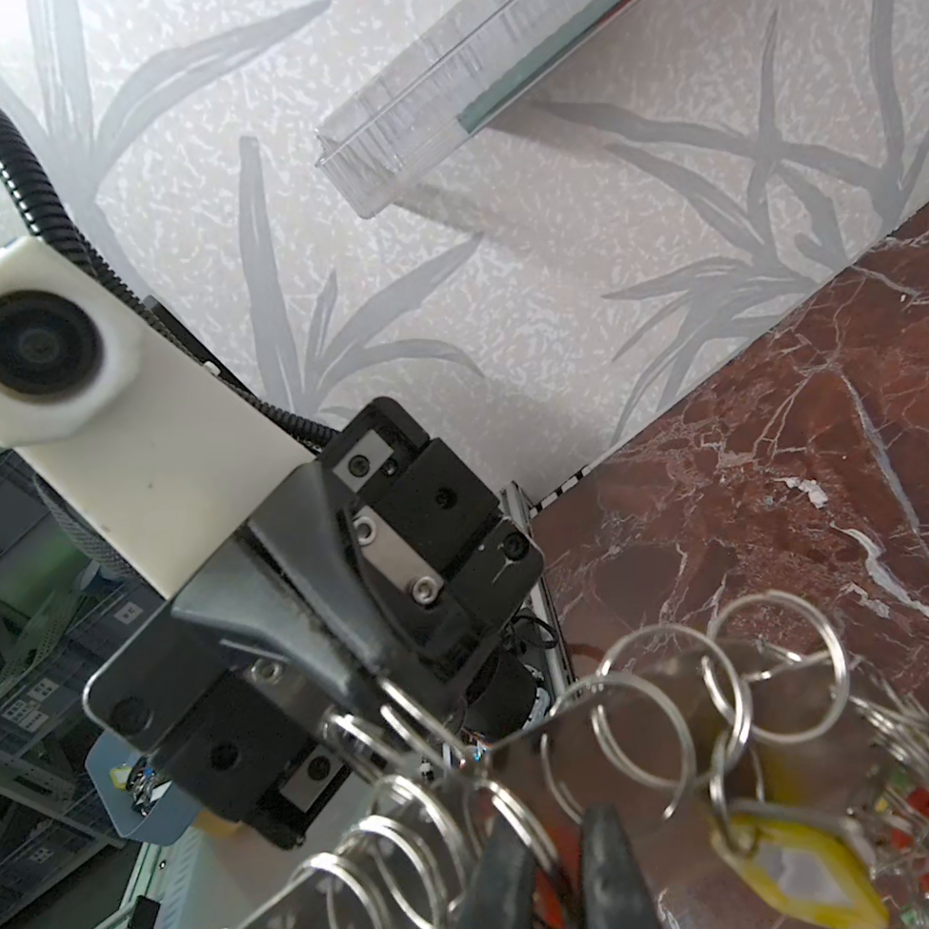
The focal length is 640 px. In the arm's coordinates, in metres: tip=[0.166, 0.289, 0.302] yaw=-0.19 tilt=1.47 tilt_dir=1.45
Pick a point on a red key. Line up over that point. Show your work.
Red key: at (554, 874)
Where the gripper would land: below the picture
Offset right in the picture ≈ 0.003 m
Offset up in the picture ≈ -0.007 m, after correcting for the viewing angle (in raw pixels, the point is above the landing spot)
Picture right, in the arm's axes = (cos(yaw), sin(yaw)) = (cos(-0.19), sin(-0.19)) = (0.982, -0.189)
Picture up, in the arm's axes = (-sin(yaw), cos(yaw)) = (0.189, 0.982)
Move = offset right × picture right + offset up × picture up = 0.003 × (0.982, -0.189) + (-0.007) × (0.189, 0.982) = (0.002, -0.007) m
Target = tip + move = (0.166, 0.289) + (0.002, -0.007) = (0.168, 0.282) m
Distance to move = √(0.002² + (-0.007)²) = 0.007 m
Lined up already (within 0.02 m)? 0.007 < 0.02, so yes
